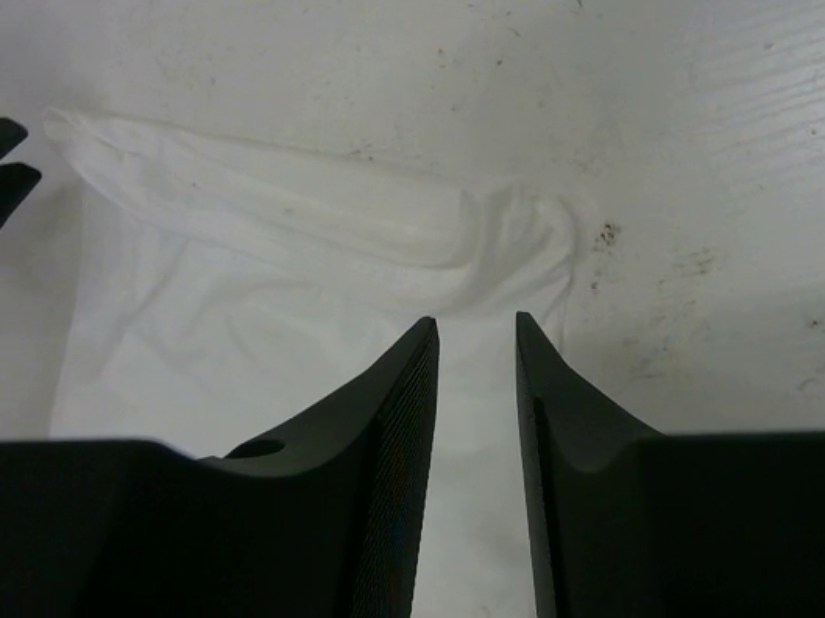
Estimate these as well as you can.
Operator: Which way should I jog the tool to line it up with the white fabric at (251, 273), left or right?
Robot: Left
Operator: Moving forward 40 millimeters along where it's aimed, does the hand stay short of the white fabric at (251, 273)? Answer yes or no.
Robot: Yes
